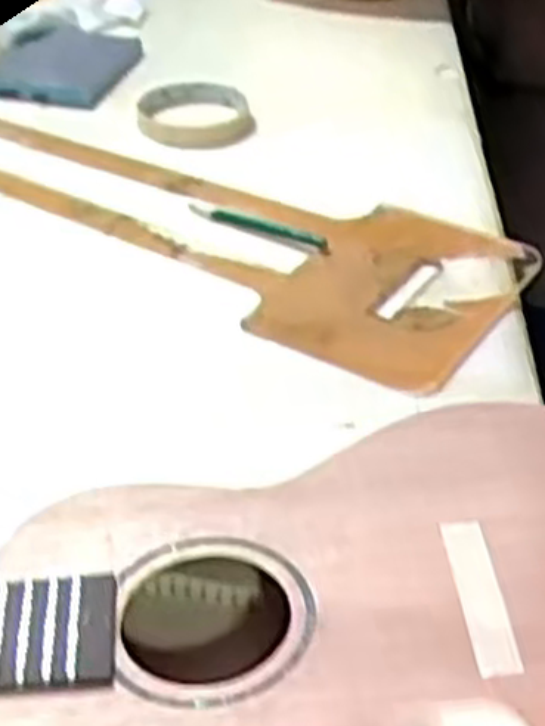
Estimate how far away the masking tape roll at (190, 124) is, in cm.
83.6
